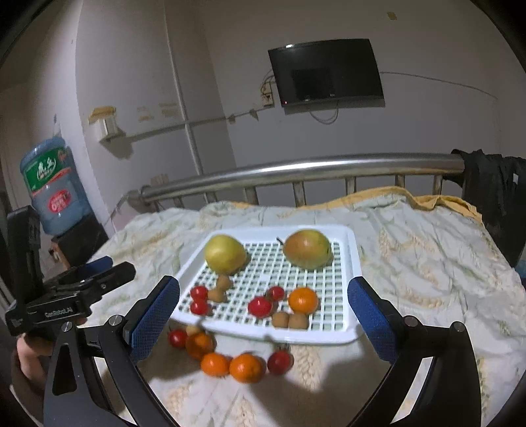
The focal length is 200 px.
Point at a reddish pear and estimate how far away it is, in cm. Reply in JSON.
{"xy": [307, 253], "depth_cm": 30.7}
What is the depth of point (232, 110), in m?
1.454
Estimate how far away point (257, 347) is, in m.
0.230
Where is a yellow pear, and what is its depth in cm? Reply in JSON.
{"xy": [225, 253], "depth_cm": 33.8}
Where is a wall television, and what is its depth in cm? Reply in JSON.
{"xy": [325, 71], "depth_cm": 104.8}
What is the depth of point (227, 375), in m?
0.195
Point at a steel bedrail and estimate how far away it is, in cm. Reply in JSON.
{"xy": [296, 169], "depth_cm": 50.3}
